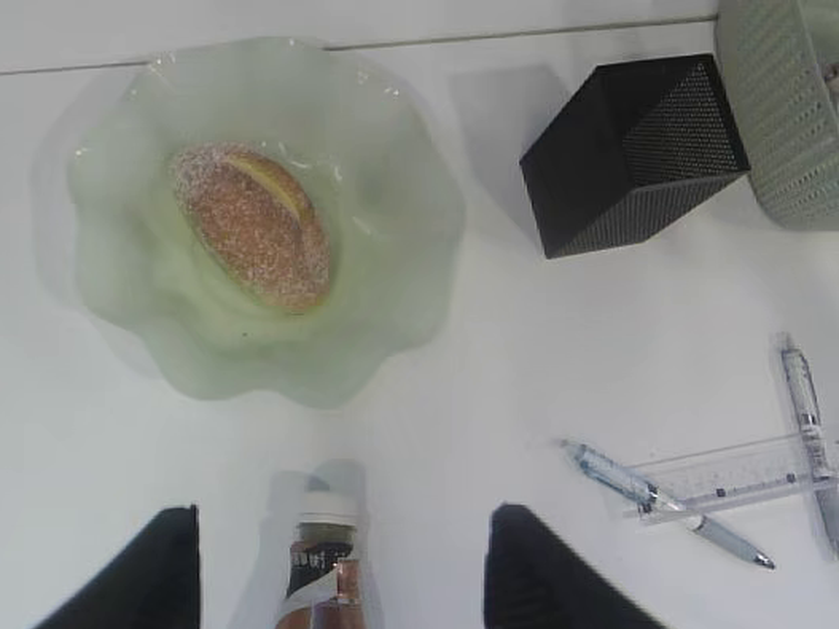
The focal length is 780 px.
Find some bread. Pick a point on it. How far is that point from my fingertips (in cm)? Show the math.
Where the fingertips would meet: at (345, 562), depth ≈ 12.0 cm
Bread: at (253, 215), depth ≈ 41.7 cm
Forward = object depth - fingertip depth = 41.7 - 12.0 = 29.7 cm
Right of the fingertips ≈ -4.3 cm
Down from the fingertips ≈ -10.7 cm
Straight-line distance = √(forward² + right² + down²) = √(29.7² + (-4.3)² + (-10.7)²) = 31.9 cm
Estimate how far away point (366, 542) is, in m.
0.451
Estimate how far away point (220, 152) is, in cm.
43.8
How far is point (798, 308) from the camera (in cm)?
52.8
